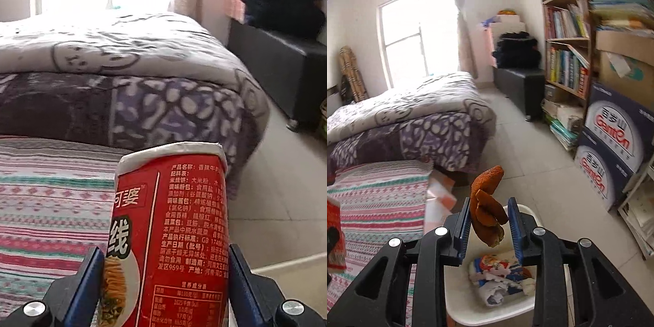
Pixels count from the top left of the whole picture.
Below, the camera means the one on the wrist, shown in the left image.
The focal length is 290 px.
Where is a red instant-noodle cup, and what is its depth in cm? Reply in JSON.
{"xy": [169, 261], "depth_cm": 9.8}
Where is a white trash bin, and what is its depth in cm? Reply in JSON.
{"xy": [320, 284], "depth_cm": 37.0}
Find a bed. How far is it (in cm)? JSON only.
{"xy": [52, 72], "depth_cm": 60.6}
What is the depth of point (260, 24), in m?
1.489
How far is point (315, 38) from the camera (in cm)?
148.9
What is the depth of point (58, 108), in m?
0.559
